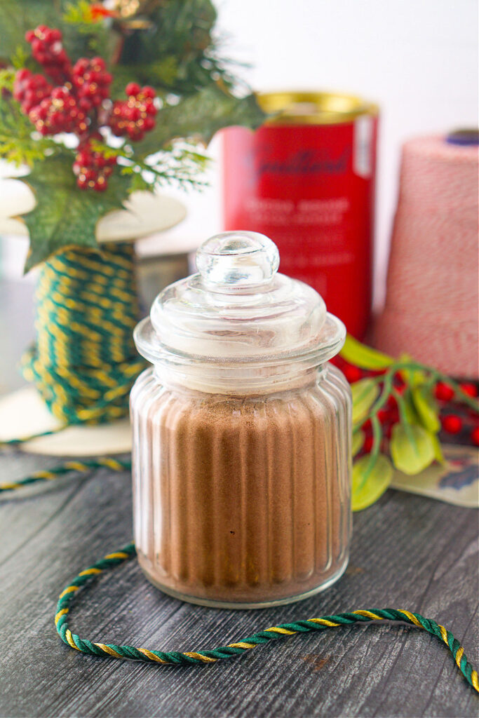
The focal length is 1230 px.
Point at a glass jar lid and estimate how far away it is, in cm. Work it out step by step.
Position in the image: (239, 309)
Edge pixels: (151, 309), (341, 322)
Apparent size = sqrt((341 - 151)^2 + (322 - 309)^2) = 190 px
True size ≈ 6.2 cm
Depth = focal length * true size / apparent size = 1230 * 6.2 / 190 = 40.1 cm
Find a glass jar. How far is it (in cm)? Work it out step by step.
Position in the image: (242, 432)
Edge pixels: (236, 232), (245, 605)
Apparent size = sqrt((245 - 236)^2 + (605 - 232)^2) = 373 px
True size ≈ 12.4 cm
Depth = focal length * true size / apparent size = 1230 * 12.4 / 373 = 40.9 cm
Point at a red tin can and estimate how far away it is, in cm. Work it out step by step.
Position in the image: (311, 193)
Edge pixels: (282, 94), (352, 333)
Apparent size = sqrt((352 - 282)^2 + (333 - 94)^2) = 249 px
True size ≈ 11.6 cm
Depth = focal length * true size / apparent size = 1230 * 11.6 / 249 = 57.3 cm
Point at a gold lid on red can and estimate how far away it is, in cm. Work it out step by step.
Position in the image: (313, 107)
Edge pixels: (260, 106), (378, 109)
Apparent size = sqrt((378 - 260)^2 + (109 - 106)^2) = 118 px
True size ≈ 5.6 cm
Depth = focal length * true size / apparent size = 1230 * 5.6 / 118 = 58.4 cm
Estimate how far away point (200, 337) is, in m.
0.397
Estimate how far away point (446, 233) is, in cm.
55.5
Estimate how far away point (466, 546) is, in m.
0.453
